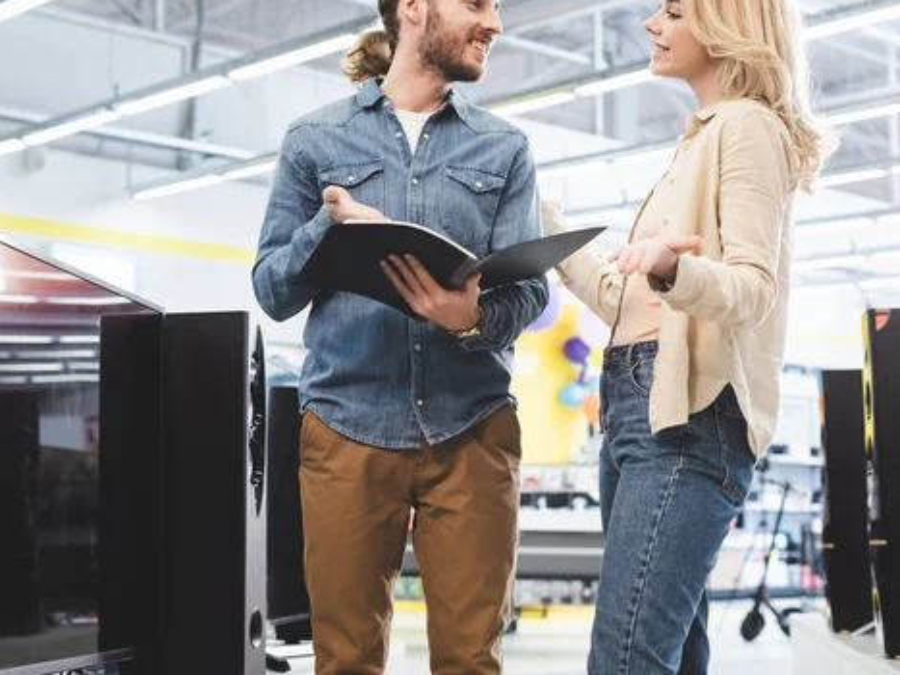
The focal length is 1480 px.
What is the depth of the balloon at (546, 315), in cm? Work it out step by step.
Opposite edges: (558, 290), (533, 331)
Physical size ≈ 32.8 cm
Size in the image = √((558 - 533)² + (331 - 290)²) = 48 px
Distance from the camera = focal length · physical size / size in the image = 1480 · 32.8 / 48 = 1011.3 cm
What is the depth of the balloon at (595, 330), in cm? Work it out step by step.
Opposite edges: (577, 316), (608, 344)
Physical size ≈ 29.6 cm
Size in the image = √((608 - 577)² + (344 - 316)²) = 42 px
Distance from the camera = focal length · physical size / size in the image = 1480 · 29.6 / 42 = 1043.0 cm
